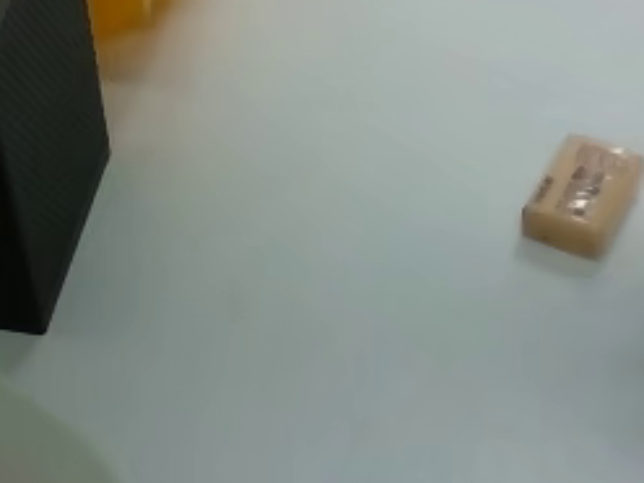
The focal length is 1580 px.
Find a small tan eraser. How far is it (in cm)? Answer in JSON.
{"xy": [580, 203], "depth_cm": 42.5}
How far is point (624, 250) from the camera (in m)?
0.430
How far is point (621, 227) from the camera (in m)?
0.435
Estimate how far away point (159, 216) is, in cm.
45.4
